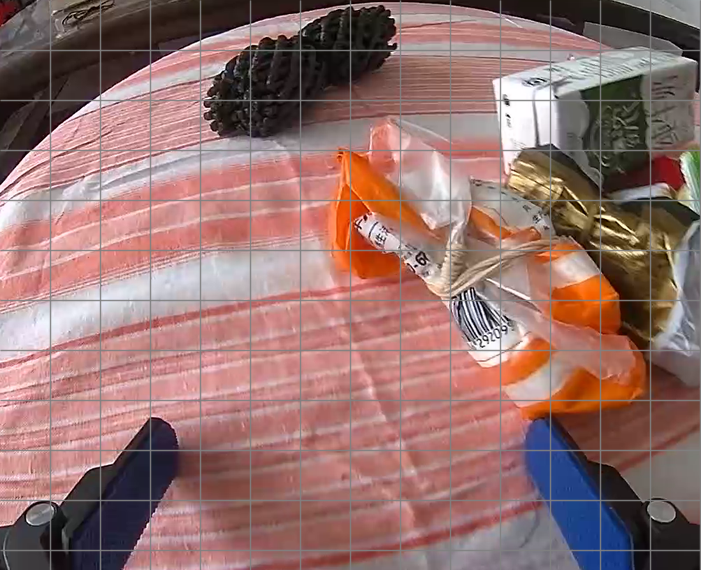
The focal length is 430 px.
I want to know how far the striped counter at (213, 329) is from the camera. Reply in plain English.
The distance between the lens and the striped counter at (213, 329) is 133 mm.
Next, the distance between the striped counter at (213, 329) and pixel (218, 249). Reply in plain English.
The Euclidean distance from the striped counter at (213, 329) to pixel (218, 249) measures 35 mm.
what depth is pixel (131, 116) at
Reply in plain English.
The depth of pixel (131, 116) is 227 mm.
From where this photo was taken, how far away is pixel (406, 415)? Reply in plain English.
The image puts pixel (406, 415) at a depth of 116 mm.
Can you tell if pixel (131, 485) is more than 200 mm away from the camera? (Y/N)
N
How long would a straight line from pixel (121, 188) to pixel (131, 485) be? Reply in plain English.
Pixel (121, 188) and pixel (131, 485) sit about 149 mm from each other.
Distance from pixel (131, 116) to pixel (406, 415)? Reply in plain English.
The distance separating pixel (406, 415) and pixel (131, 116) is roughly 236 mm.
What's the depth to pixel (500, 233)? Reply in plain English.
The depth of pixel (500, 233) is 113 mm.
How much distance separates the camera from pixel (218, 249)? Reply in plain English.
Measured from the camera, pixel (218, 249) is 155 mm away.
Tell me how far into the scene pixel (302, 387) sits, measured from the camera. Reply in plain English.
Pixel (302, 387) is at a depth of 121 mm.
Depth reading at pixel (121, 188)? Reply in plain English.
The distance from the camera to pixel (121, 188) is 181 mm.
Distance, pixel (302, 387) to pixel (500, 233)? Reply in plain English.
Between pixel (302, 387) and pixel (500, 233), the distance is 71 mm.
